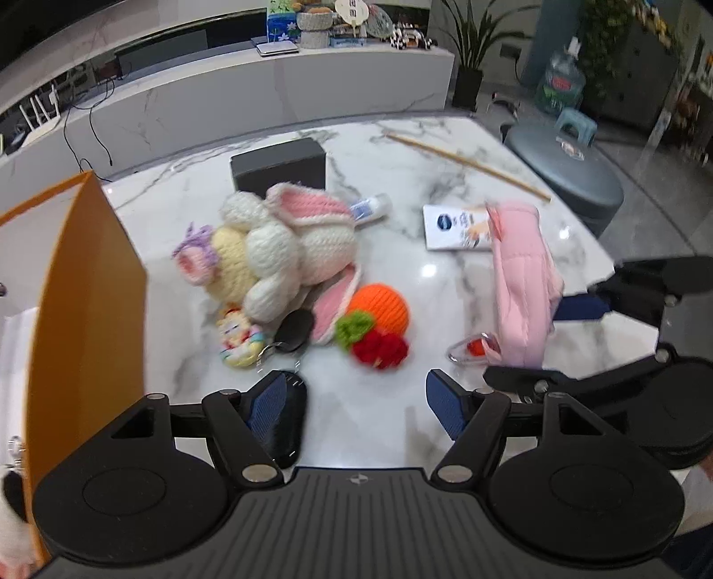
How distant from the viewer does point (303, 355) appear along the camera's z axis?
22.5 cm

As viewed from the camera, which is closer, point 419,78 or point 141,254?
point 141,254

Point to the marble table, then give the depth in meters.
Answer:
(401, 178), 0.347 meters

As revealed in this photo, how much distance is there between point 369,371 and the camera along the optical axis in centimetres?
22.1

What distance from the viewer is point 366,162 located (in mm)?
362

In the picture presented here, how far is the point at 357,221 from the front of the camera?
28.5 cm

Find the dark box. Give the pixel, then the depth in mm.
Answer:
(278, 165), 234 mm

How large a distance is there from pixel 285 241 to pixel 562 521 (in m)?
0.189

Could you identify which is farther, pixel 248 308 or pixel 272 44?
pixel 272 44

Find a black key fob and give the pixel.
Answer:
(285, 419)

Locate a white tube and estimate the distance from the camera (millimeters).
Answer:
(370,206), 288 millimeters

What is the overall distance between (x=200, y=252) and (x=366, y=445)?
157mm

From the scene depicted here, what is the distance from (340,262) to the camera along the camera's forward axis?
24.1 cm

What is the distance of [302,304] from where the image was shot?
24.5cm

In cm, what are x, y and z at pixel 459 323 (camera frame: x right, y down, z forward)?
(7.7, 2.0, 24.8)

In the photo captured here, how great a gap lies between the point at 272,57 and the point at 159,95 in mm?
434

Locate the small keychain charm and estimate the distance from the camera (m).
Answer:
[236, 339], 0.210 m

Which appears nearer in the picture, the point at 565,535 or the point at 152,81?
the point at 565,535

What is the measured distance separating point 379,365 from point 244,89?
1.203 metres

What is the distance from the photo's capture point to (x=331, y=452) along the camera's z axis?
189mm

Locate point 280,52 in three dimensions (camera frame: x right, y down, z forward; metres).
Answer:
(-0.292, -0.919, 0.974)

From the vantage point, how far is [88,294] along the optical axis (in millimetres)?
147
